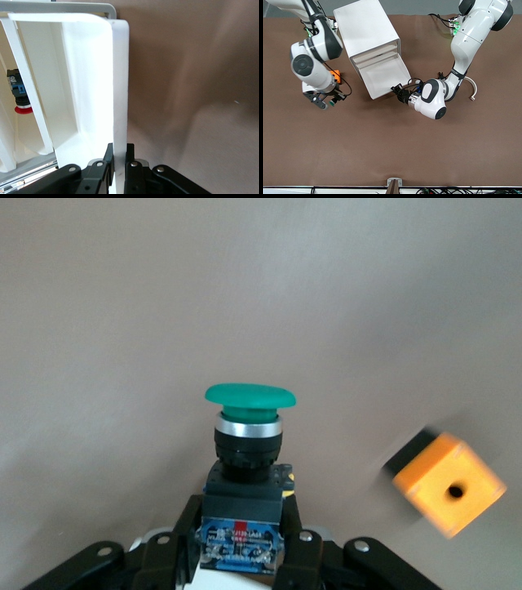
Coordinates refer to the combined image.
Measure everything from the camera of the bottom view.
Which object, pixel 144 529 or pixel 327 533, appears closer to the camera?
pixel 327 533

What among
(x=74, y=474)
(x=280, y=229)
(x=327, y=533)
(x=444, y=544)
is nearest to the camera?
(x=280, y=229)

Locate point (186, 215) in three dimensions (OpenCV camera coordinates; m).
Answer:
(-0.077, -0.180, 0.314)

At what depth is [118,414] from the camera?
354 millimetres

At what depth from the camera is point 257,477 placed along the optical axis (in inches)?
5.61

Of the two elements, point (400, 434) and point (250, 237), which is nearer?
point (250, 237)

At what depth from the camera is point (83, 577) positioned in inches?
3.75

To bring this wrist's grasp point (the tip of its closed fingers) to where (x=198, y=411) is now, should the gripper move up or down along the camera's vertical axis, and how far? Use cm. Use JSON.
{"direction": "up", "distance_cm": 4.1}

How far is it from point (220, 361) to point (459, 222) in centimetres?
28.8

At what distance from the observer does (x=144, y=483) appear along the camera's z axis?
0.372 meters

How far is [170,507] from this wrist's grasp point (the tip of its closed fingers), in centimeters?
24.9

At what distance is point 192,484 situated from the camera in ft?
1.227

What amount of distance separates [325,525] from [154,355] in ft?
0.946

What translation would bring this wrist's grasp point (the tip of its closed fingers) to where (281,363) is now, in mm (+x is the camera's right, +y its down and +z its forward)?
(31, -95, 184)

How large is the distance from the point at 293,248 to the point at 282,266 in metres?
0.020

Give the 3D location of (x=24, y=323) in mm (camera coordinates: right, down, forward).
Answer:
(-253, -75, 331)

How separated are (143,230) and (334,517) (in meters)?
0.387

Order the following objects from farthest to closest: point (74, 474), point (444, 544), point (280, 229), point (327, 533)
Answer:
point (444, 544) > point (74, 474) > point (327, 533) > point (280, 229)

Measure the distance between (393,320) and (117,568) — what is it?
1.099 feet

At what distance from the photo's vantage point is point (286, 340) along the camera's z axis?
1.125 feet

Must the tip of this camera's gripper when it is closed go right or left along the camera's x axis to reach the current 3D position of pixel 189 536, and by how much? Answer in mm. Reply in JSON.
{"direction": "left", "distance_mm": 19}

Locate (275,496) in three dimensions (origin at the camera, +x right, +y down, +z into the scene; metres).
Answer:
(0.005, 0.044, 0.137)

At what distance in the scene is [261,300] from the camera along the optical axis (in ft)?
1.095

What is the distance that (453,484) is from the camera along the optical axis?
32.3cm

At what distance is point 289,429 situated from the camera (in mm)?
364

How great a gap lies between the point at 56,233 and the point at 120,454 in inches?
9.42
